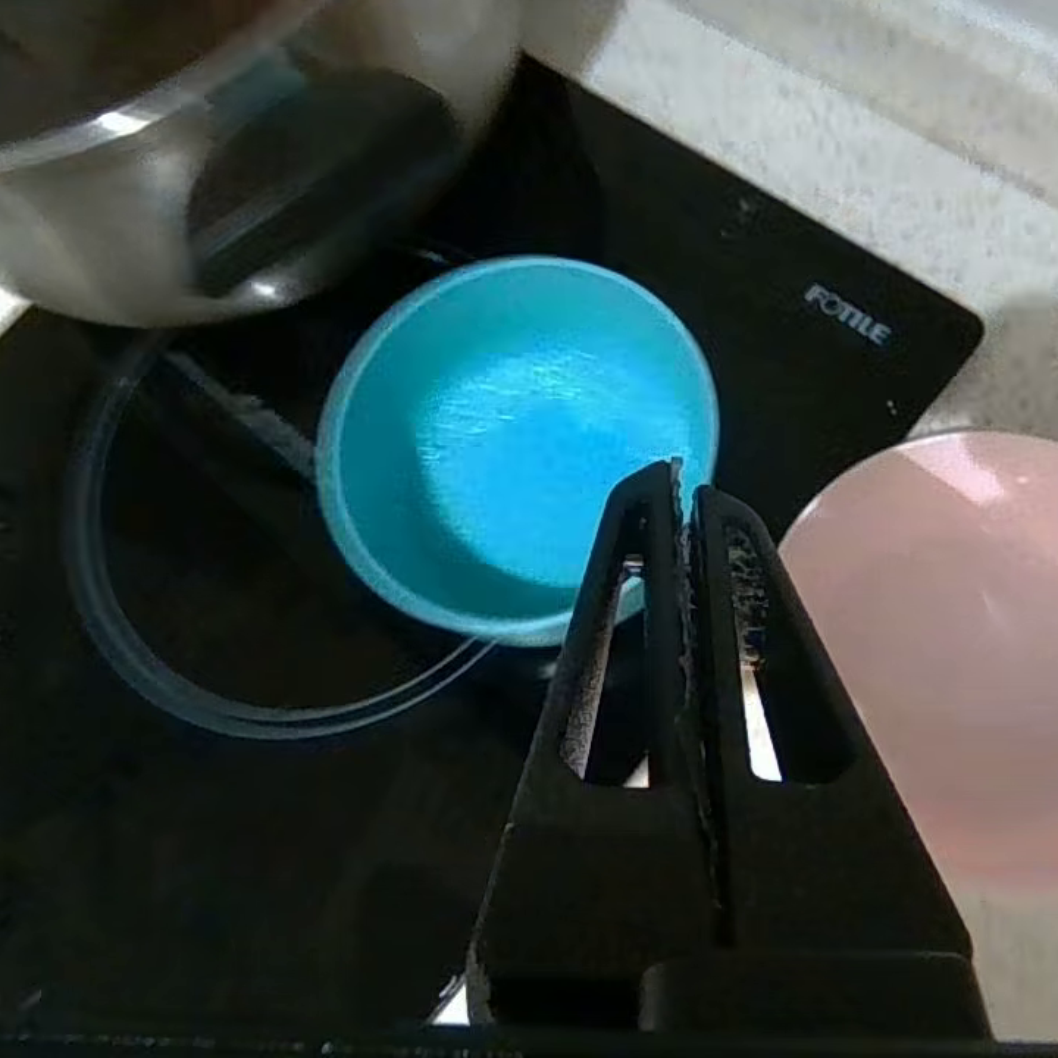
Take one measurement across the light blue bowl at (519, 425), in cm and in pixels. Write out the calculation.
Physical size ~ 11.4 cm
Edge pixels: (372, 587), (644, 290)
Apparent size = sqrt((644 - 372)**2 + (587 - 290)**2) = 403 px
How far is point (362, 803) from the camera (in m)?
0.299
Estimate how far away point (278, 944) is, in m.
0.291
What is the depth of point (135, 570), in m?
0.336
